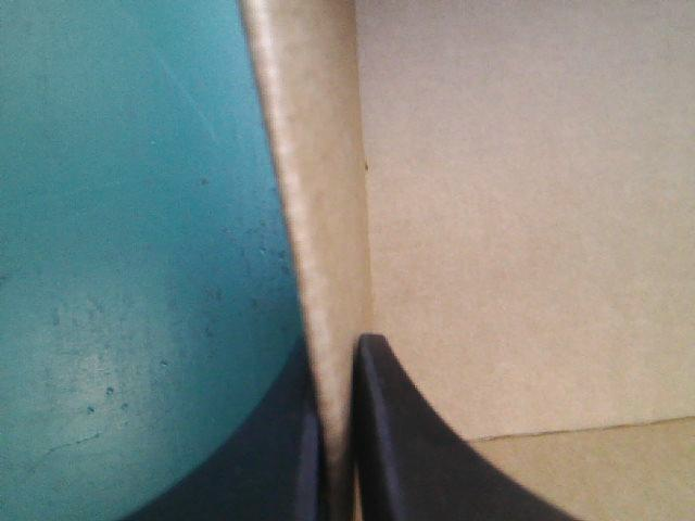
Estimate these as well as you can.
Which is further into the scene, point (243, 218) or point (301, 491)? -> point (243, 218)
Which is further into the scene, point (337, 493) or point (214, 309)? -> point (214, 309)
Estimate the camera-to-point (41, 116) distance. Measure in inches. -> 10.7 in
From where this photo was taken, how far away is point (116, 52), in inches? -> 10.8 in
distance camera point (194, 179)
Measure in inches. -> 10.7 in
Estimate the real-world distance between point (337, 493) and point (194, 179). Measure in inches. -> 8.1 in
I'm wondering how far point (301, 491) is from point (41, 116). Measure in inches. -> 10.6 in
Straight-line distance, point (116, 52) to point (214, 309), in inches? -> 5.5 in
